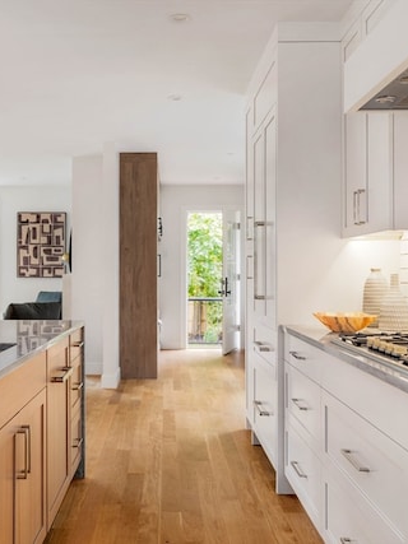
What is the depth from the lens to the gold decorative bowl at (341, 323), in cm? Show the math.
Edges: (314, 316), (376, 318)
Actual span across the line of sight ~ 27.0 cm
Span in pixels = sqrt((376 - 314)**2 + (318 - 316)**2) = 62 px
Focal length ~ 560 px
Depth = focal length * actual span / span in pixels = 560 * 27.0 / 62 = 243.9 cm
